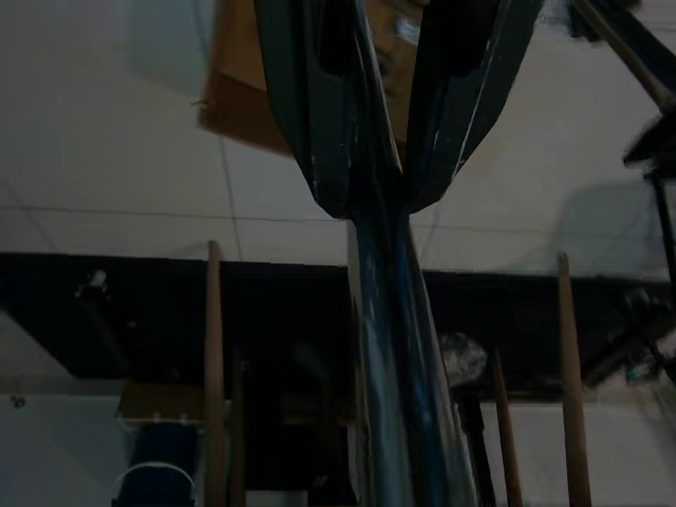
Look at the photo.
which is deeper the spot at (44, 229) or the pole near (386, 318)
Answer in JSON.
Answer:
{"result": "spot at (44, 229)"}
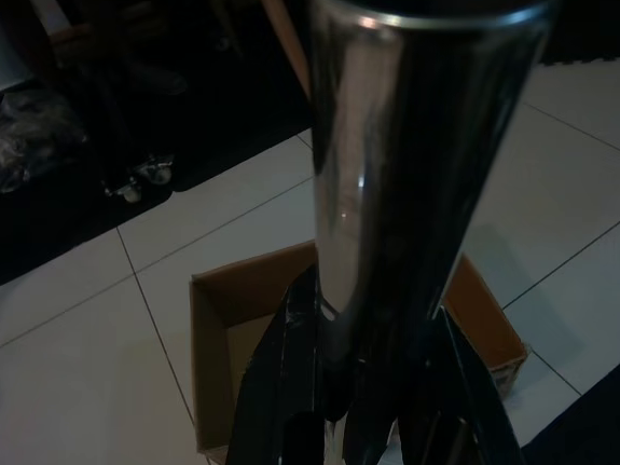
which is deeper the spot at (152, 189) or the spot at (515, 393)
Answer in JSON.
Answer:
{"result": "spot at (152, 189)"}
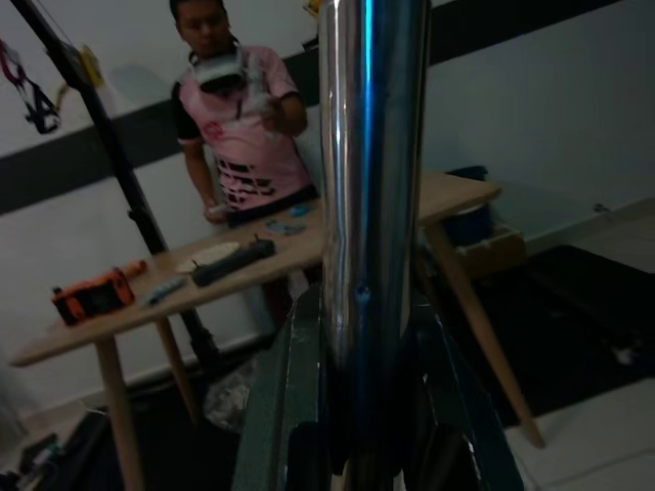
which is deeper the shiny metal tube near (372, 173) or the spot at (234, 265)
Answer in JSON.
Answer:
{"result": "spot at (234, 265)"}
